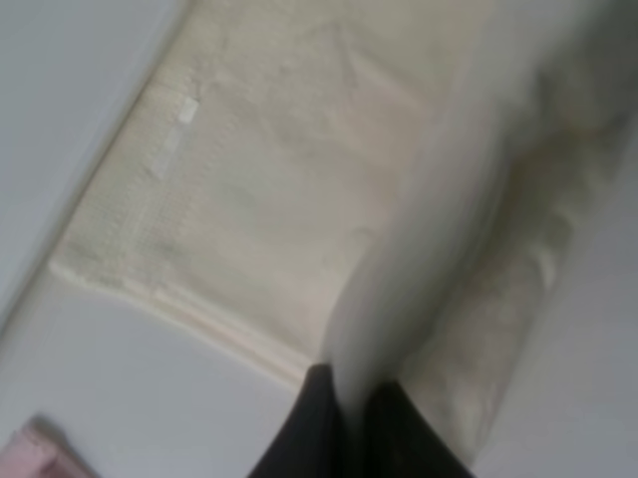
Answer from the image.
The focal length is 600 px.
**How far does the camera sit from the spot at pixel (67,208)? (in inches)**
It's 8.3 inches away.

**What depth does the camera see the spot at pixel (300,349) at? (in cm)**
Somewhere near 20.3 centimeters.

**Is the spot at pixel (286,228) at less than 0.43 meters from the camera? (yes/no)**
Yes.

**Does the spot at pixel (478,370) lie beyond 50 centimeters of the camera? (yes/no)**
No.

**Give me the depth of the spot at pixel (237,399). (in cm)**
20.2 centimeters, roughly.

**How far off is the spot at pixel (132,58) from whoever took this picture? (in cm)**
Roughly 21.6 centimeters from the viewpoint.

